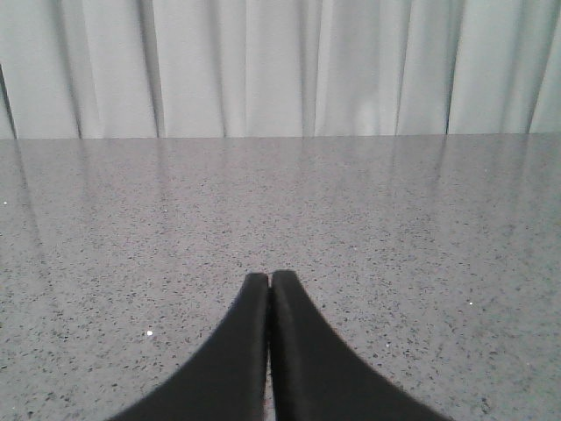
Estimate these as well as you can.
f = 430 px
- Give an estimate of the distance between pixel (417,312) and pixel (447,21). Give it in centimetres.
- 56.7 cm.
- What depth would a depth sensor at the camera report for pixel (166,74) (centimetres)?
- 71.1 cm.
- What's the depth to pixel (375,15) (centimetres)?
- 70.6 cm.
